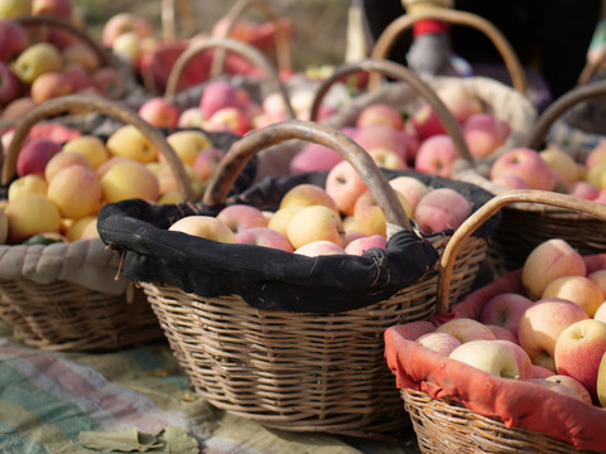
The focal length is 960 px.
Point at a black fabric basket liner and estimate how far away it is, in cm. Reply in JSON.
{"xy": [264, 261], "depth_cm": 106.1}
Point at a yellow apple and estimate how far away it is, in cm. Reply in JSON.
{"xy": [131, 144], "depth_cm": 164.2}
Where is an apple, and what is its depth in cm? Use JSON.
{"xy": [547, 328], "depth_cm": 114.5}
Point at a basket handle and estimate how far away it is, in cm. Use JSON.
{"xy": [318, 138], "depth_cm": 118.4}
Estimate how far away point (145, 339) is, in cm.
143.0
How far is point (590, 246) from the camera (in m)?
1.391
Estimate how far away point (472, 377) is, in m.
0.982
